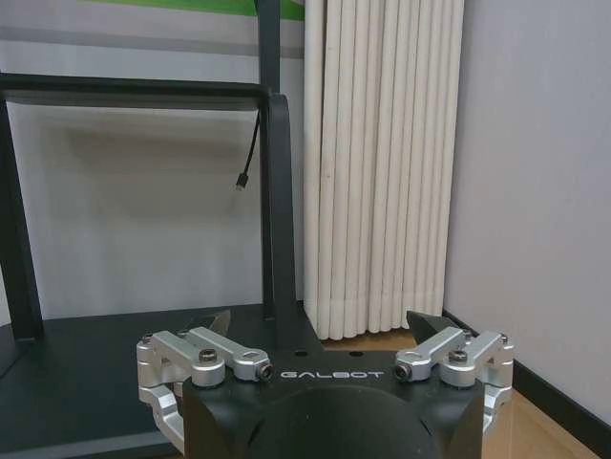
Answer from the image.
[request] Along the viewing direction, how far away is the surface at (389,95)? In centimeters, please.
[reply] 82.5
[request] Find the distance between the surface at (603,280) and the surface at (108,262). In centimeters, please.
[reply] 100.9
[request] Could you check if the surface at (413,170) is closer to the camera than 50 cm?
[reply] no
